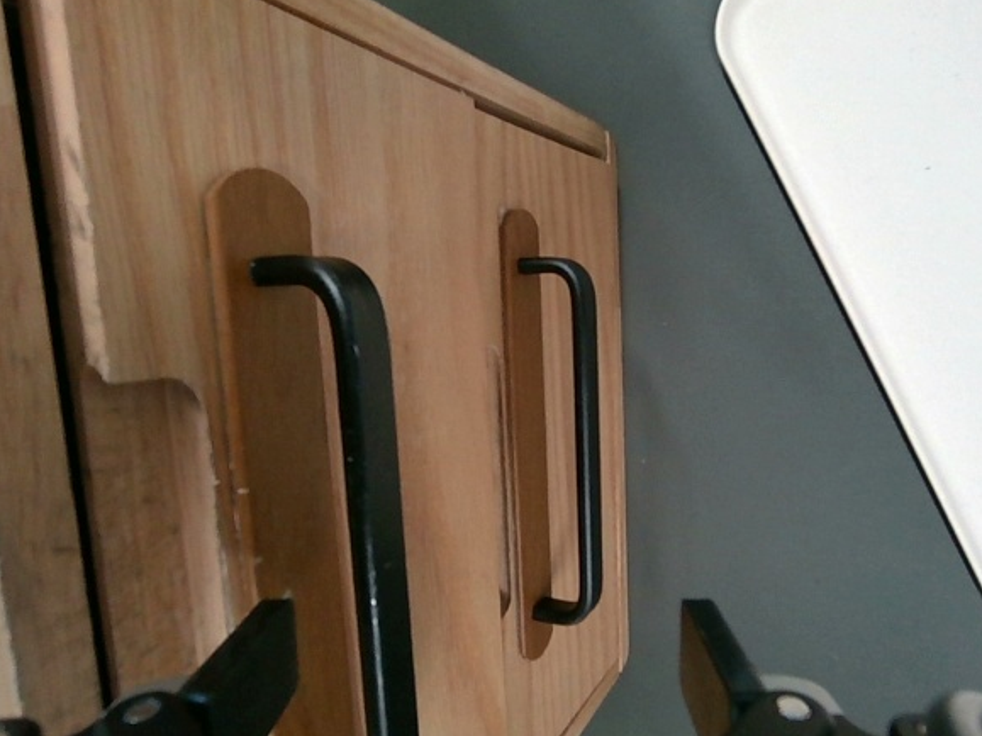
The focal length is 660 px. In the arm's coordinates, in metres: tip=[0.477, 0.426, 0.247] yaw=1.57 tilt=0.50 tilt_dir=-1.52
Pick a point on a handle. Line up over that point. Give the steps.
Handle: pixel (553, 611)
Going straight down, the gripper lands at: (725, 413)
Offset right in the picture ~ -0.048 m
Offset up in the picture ~ -0.074 m
Picture right, in the arm's axes = (cos(yaw), sin(yaw)) = (cos(1.57), sin(1.57)) = (0.001, 1.000)
Picture up, in the arm's axes = (-sin(yaw), cos(yaw)) = (-1.000, 0.001)
Move = offset right * picture right + offset up * picture up = -0.048 * (0.001, 1.000) + (-0.074) * (-1.000, 0.001) = (0.074, -0.048) m
Goal = tip + move = (0.477, 0.426) + (0.074, -0.048) = (0.551, 0.378) m
Length of the move = sqrt(0.074**2 + (-0.048)**2) = 0.088 m
Lined up before moving (within 0.02 m)? 0.088 >= 0.02, so no
